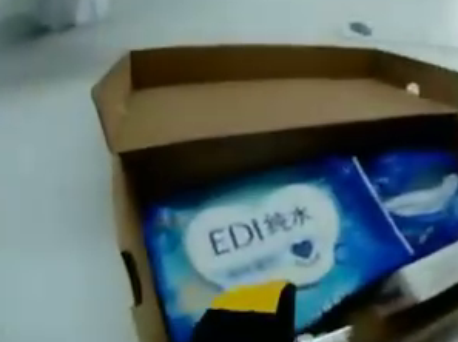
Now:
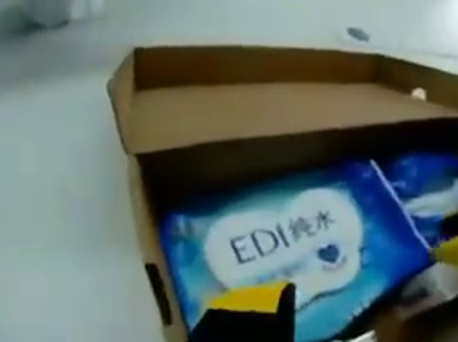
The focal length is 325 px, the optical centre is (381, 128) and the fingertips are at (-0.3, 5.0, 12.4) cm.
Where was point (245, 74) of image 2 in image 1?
[236, 72]
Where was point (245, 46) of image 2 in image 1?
[241, 45]
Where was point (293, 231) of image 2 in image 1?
[269, 226]
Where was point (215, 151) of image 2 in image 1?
[197, 149]
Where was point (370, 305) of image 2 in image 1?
[341, 302]
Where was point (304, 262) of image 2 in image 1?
[278, 256]
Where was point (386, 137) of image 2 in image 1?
[374, 134]
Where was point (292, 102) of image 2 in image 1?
[280, 99]
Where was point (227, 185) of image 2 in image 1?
[208, 180]
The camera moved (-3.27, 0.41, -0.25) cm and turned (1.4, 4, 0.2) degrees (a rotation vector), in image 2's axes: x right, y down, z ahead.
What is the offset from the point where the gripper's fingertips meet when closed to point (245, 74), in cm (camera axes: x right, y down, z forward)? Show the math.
Same point in image 1: (236, 72)
Lens distortion: too large to triangulate
Depth: about 31.2 cm
Right of the camera: about -14.0 cm
Down from the camera: about -5.6 cm
Offset = (right, down, depth) - fingertips = (-14.0, -5.6, 31.2) - (-0.3, 5.0, 12.4) = (-13.7, -10.6, 18.8) cm
Would the fingertips close on that exact spot? no
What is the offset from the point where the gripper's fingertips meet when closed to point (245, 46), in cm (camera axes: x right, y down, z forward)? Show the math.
Same point in image 1: (241, 45)
Lens distortion: too large to triangulate
Depth: about 30.0 cm
Right of the camera: about -13.7 cm
Down from the camera: about -8.2 cm
Offset = (right, down, depth) - fingertips = (-13.7, -8.2, 30.0) - (-0.3, 5.0, 12.4) = (-13.4, -13.2, 17.6) cm
Would the fingertips close on that exact spot? no
